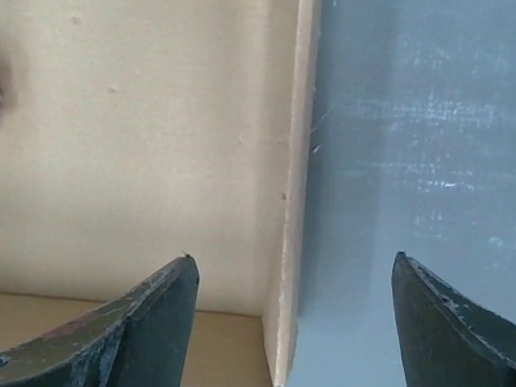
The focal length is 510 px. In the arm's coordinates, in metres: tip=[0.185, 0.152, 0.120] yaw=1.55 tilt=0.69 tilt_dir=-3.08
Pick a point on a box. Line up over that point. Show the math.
Box: pixel (136, 18)
Spot straight below the gripper: (312, 198)
Offset right in the image ≈ -0.083 m
Offset up in the image ≈ 0.085 m
Image right, in the arm's axes = (cos(yaw), sin(yaw)) = (cos(1.55), sin(1.55)) = (0.021, 1.000)
Image up, in the arm's axes = (-sin(yaw), cos(yaw)) = (-1.000, 0.021)
Move = offset right × image right + offset up × image up = -0.083 × (0.021, 1.000) + 0.085 × (-1.000, 0.021) = (-0.087, -0.081) m
Goal = tip + move = (0.185, 0.152) + (-0.087, -0.081) = (0.098, 0.071) m
Distance to move = √((-0.087)² + (-0.081)²) = 0.119 m
Lined up before moving (within 0.02 m)? 0.119 ≥ 0.02, so no
